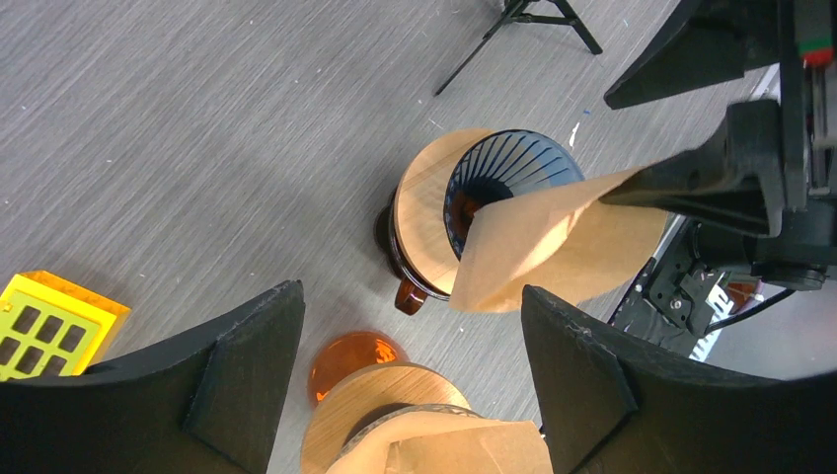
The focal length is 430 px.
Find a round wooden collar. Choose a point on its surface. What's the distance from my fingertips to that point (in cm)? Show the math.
Where the fingertips would meet: pixel (411, 290), depth ≈ 14.9 cm
Round wooden collar: pixel (419, 195), depth ≈ 28.7 cm
Forward = object depth − fingertip depth = 28.7 − 14.9 = 13.8 cm
Right of the fingertips ≈ 0.4 cm
Down from the fingertips ≈ -4.8 cm
Straight-line distance = √(forward² + right² + down²) = √(13.8² + 0.4² + (-4.8)²) = 14.6 cm
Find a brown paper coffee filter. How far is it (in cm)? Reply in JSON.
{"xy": [530, 236], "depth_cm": 19.3}
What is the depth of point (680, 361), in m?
0.080
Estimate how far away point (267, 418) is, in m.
0.114
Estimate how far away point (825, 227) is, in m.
0.340
